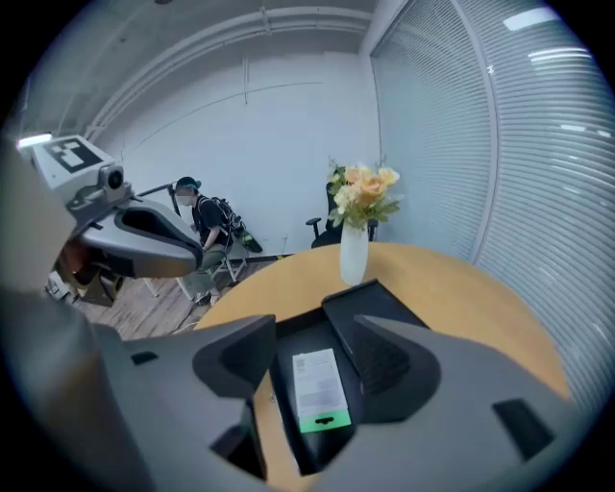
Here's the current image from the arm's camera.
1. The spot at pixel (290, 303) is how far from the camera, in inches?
14.4 in from the camera.
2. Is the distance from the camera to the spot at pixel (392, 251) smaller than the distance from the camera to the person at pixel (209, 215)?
yes
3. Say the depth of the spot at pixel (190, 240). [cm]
The spot at pixel (190, 240) sits about 10.6 cm away.
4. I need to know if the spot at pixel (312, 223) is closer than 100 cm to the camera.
no
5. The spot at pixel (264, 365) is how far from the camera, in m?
Roughly 0.077 m from the viewpoint.
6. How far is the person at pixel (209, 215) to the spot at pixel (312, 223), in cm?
About 98.1 cm apart.
